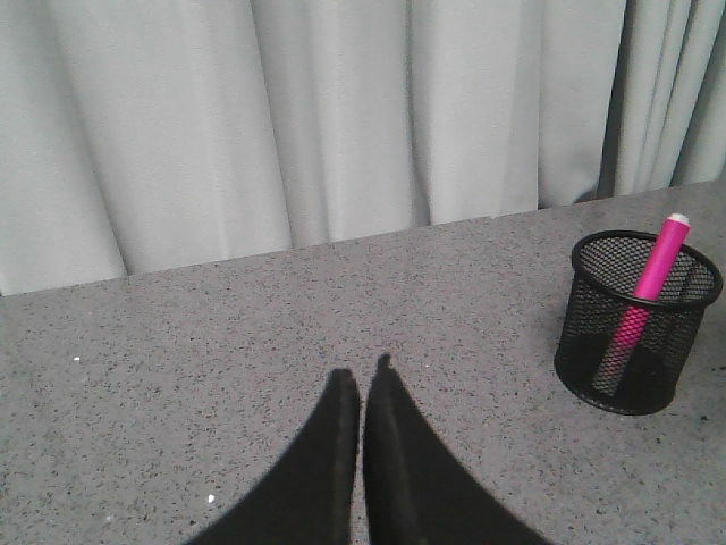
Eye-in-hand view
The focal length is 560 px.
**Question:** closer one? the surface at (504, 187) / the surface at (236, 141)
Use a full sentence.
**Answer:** Depth-wise, of the surface at (504, 187) and the surface at (236, 141), the nearer is the surface at (236, 141).

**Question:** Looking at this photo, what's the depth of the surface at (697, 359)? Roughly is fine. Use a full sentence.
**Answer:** Relative to the camera, the surface at (697, 359) sits at a depth of 43 centimetres.

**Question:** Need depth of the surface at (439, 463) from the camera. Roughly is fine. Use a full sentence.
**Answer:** The z-distance from the camera to the surface at (439, 463) is 8 centimetres.

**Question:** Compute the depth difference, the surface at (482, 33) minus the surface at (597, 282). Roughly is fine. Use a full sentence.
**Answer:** Relative to the surface at (597, 282), the surface at (482, 33) is further back by 16 centimetres.

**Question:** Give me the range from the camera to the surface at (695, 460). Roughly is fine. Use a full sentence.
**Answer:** The surface at (695, 460) has a depth from the camera of 35 centimetres.

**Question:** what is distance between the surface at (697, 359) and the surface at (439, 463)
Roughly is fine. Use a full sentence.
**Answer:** A straight line from the surface at (697, 359) to the surface at (439, 463) would be 43 centimetres long.

